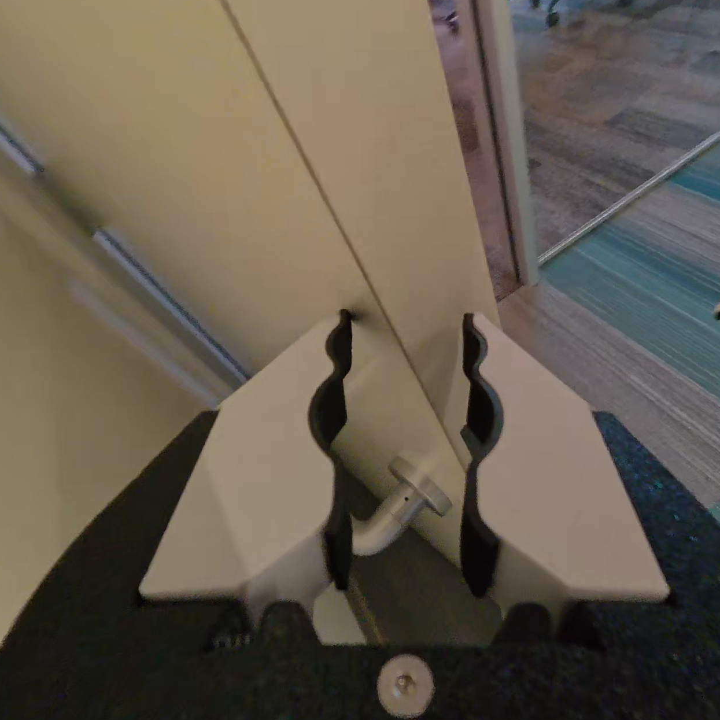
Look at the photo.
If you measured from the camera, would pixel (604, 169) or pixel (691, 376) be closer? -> pixel (691, 376)
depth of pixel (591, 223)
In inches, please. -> 64.3
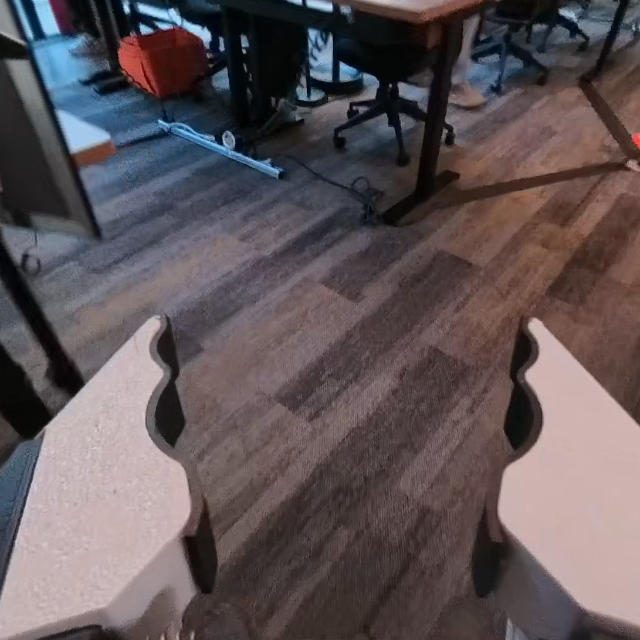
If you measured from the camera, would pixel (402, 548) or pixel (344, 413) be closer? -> pixel (402, 548)
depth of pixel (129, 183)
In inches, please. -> 94.4
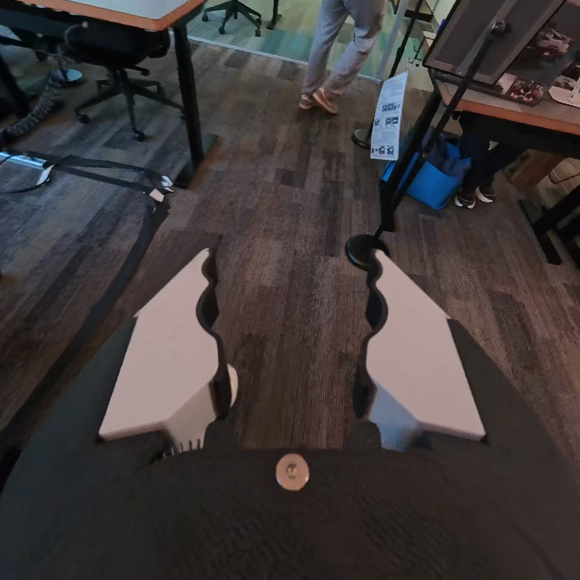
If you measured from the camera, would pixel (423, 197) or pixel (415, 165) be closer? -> pixel (415, 165)
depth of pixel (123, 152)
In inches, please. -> 66.9
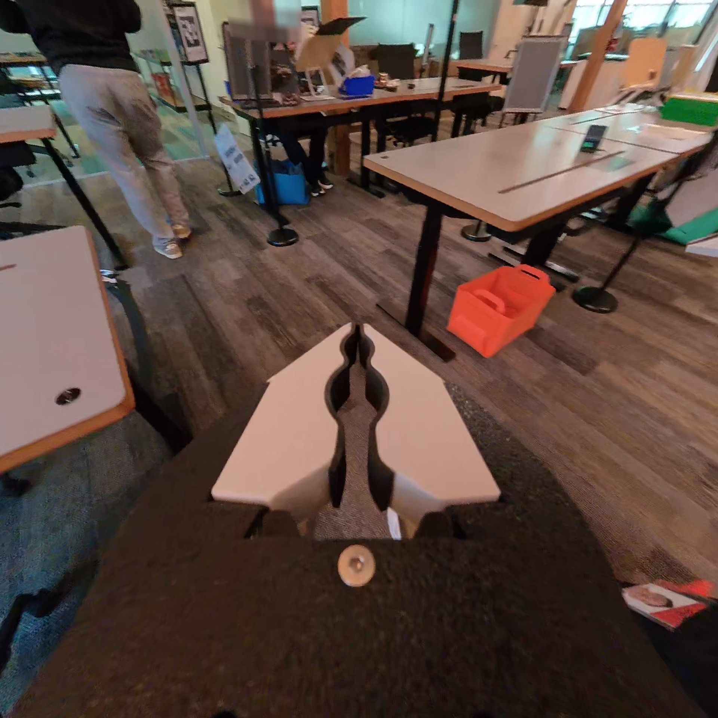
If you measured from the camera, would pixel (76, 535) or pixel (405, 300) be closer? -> pixel (76, 535)
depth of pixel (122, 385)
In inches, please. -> 19.9
